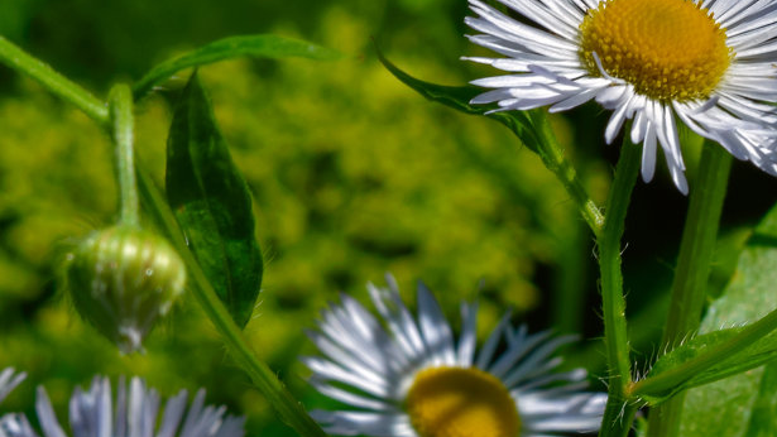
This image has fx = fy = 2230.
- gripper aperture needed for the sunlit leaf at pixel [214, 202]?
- 4 mm
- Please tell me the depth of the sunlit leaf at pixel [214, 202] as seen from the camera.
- 103 mm
